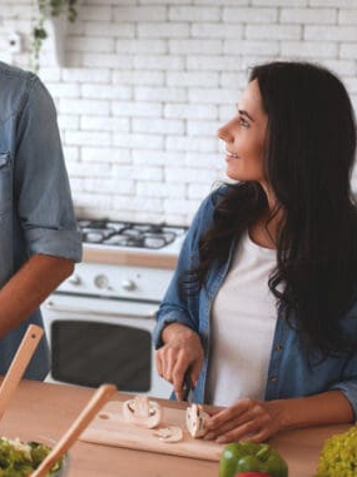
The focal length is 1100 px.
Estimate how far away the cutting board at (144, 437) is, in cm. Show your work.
Edge pixels: (88, 426), (225, 446)
Actual size ~ 25.6 cm
Size in the image = sqrt((225 - 88)**2 + (446 - 426)**2) = 138 px
Distance = focal length * actual size / size in the image = 1100 * 25.6 / 138 = 204.1 cm
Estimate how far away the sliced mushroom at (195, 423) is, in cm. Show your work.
Edge pixels: (197, 403), (197, 438)
Actual size ~ 6.5 cm
Size in the image = 438 - 403 = 35 px
Distance = focal length * actual size / size in the image = 1100 * 6.5 / 35 = 204.3 cm
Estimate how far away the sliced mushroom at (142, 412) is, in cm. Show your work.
Edge pixels: (122, 411), (162, 411)
Actual size ~ 7.7 cm
Size in the image = 162 - 122 = 40 px
Distance = focal length * actual size / size in the image = 1100 * 7.7 / 40 = 211.8 cm
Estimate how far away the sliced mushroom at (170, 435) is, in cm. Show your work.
Edge pixels: (152, 434), (184, 434)
Actual size ~ 6.0 cm
Size in the image = 184 - 152 = 32 px
Distance = focal length * actual size / size in the image = 1100 * 6.0 / 32 = 206.2 cm
